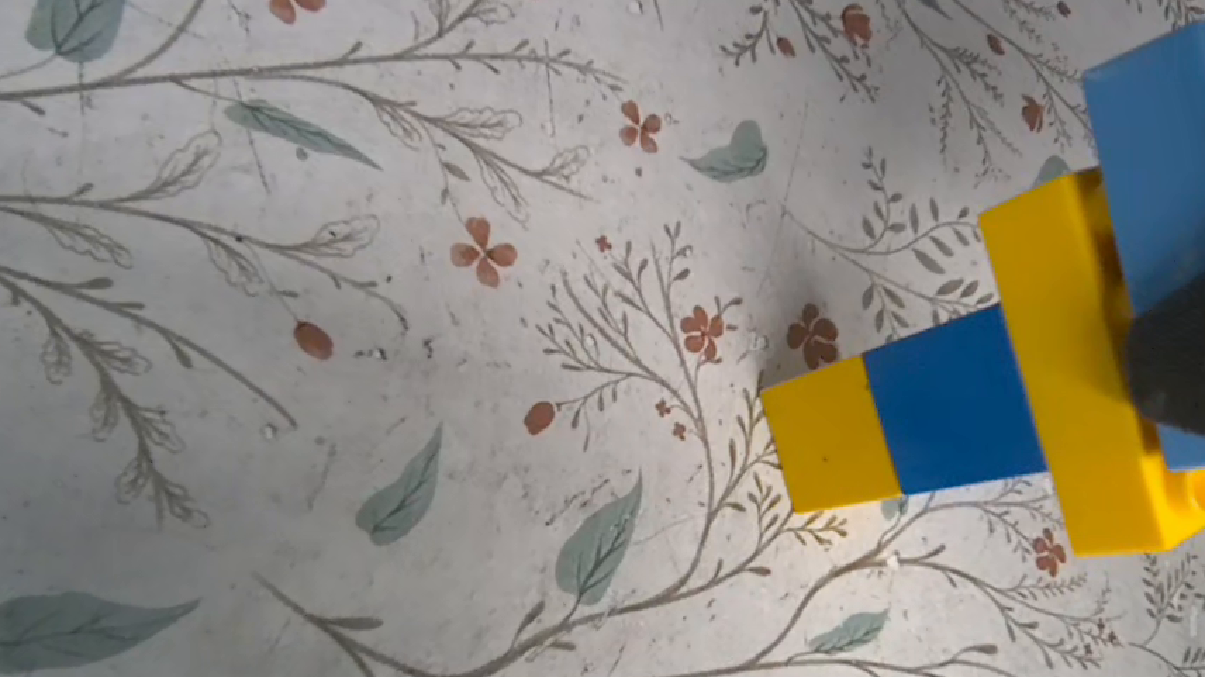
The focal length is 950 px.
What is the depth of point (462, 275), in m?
0.21
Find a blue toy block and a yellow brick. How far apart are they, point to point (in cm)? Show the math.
Blue toy block: at (946, 384), depth ~ 18.5 cm
Yellow brick: at (1133, 507), depth ~ 15.7 cm
Difference in the image plane ~ 3.1 cm
Depth difference = 18.5 - 15.7 = 2.8 cm
Total distance = sqrt(difference in the image plane**2 + depth difference**2) = sqrt(3.1**2 + 2.8**2) = 4.2 cm
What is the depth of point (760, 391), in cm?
24.3
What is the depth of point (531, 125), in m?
0.22
